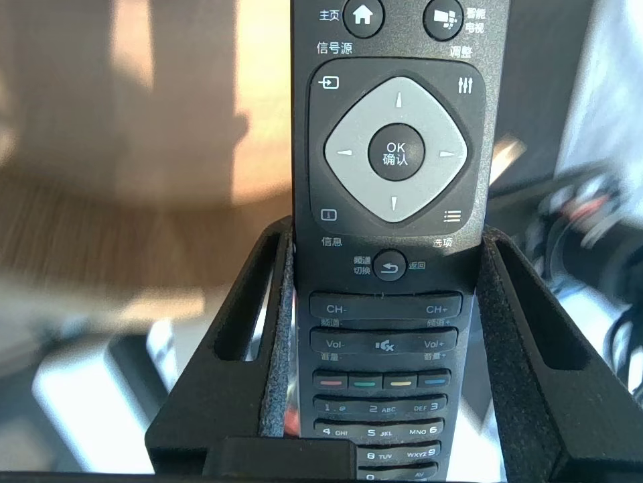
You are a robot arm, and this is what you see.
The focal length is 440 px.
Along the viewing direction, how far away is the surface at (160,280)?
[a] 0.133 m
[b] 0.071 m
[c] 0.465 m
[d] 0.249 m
[d]
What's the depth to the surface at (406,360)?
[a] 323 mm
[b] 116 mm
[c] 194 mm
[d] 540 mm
[b]
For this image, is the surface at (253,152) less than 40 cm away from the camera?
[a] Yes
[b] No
[a]
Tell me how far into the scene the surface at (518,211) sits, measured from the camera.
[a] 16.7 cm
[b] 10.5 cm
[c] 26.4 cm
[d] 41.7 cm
[d]
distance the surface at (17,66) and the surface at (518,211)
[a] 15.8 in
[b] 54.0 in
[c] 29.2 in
[a]
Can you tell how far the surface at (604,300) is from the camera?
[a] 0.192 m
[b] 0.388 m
[b]
